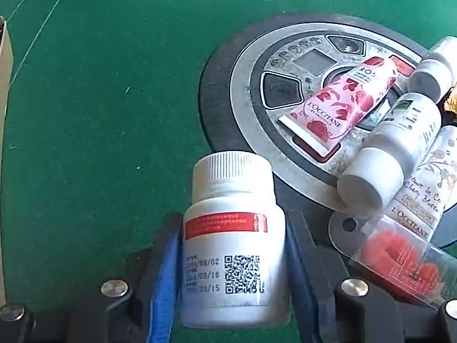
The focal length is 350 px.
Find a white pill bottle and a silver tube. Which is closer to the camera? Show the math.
White pill bottle: at (232, 247), depth ~ 9.3 cm
Silver tube: at (428, 186), depth ~ 17.2 cm
Comparison: 9.3 < 17.2
Answer: white pill bottle
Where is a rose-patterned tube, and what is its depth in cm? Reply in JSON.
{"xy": [341, 106], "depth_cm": 21.0}
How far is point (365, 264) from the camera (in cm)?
14.4
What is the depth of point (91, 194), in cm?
17.2
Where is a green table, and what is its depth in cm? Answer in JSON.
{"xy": [133, 43], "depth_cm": 25.7}
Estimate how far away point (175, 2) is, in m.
0.301
